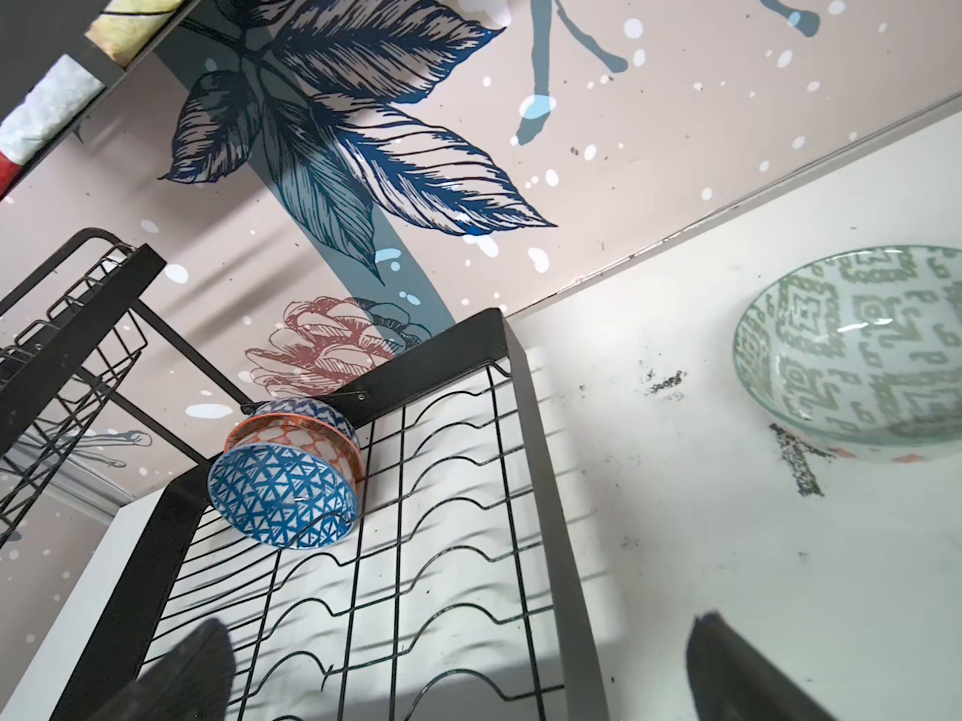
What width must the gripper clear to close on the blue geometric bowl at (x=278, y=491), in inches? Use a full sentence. The breadth of the blue geometric bowl at (x=278, y=491) is about 4.6 inches.
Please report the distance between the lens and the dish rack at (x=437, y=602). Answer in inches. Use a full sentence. Relative to the camera, the dish rack at (x=437, y=602) sits at a depth of 11.9 inches.
